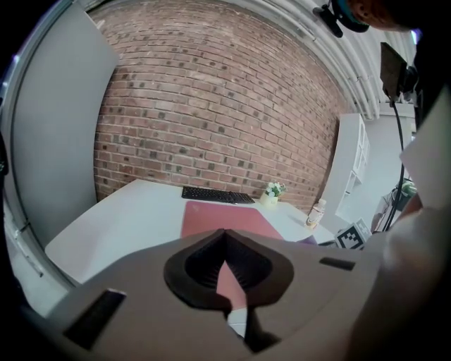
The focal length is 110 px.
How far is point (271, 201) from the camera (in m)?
0.678
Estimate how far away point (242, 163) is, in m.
0.712
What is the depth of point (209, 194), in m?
0.596
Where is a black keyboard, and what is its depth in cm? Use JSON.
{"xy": [190, 192], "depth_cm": 56.8}
